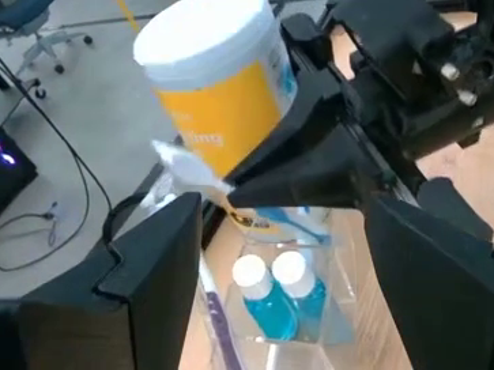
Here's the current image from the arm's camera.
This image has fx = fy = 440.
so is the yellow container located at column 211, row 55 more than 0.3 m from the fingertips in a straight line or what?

No

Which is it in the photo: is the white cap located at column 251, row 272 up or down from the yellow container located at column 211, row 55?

Down

